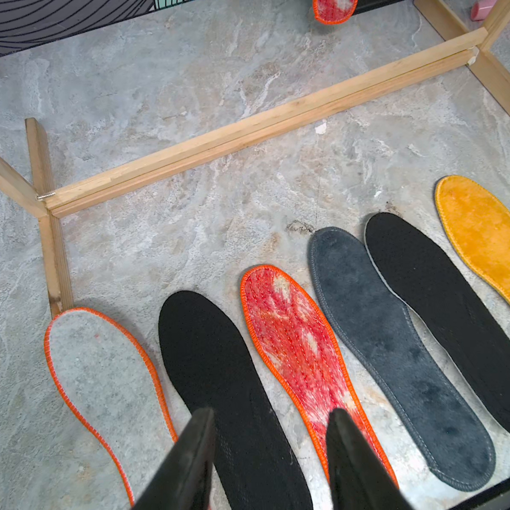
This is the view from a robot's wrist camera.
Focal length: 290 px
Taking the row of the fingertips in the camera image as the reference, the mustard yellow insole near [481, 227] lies above it.
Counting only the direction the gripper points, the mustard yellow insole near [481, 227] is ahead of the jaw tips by 238 mm.
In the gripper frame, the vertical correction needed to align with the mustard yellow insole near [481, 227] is 26 mm down.
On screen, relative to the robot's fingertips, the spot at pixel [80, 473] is lower.
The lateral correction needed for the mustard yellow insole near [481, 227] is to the right.
